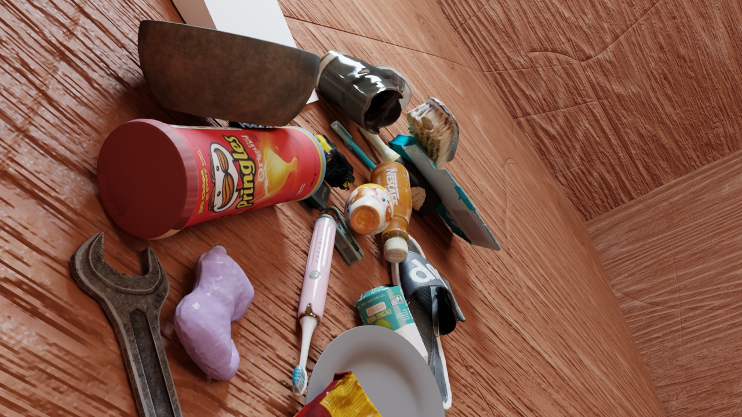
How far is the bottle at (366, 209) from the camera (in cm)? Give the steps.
Edge pixels: (370, 183), (370, 235)
Actual size across the view ≈ 6.6 cm
Size in the image = 235 - 183 = 52 px
Focal length ≈ 530 px
Depth = focal length · actual size / size in the image = 530 · 6.6 / 52 = 67.3 cm
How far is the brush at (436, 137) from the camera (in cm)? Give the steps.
Edge pixels: (413, 108), (452, 159)
Actual size across the view ≈ 11.4 cm
Size in the image = √((452 - 413)² + (159 - 108)²) = 64 px
Depth = focal length · actual size / size in the image = 530 · 11.4 / 64 = 94.4 cm
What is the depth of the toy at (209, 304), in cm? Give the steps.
Edge pixels: (225, 249), (200, 369)
Actual size across the view ≈ 9.5 cm
Size in the image = √((225 - 200)² + (369 - 249)²) = 123 px
Depth = focal length · actual size / size in the image = 530 · 9.5 / 123 = 40.9 cm
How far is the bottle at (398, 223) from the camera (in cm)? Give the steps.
Edge pixels: (385, 162), (403, 261)
Actual size across the view ≈ 14.5 cm
Size in the image = √((403 - 385)² + (261 - 162)²) = 101 px
Depth = focal length · actual size / size in the image = 530 · 14.5 / 101 = 76.1 cm
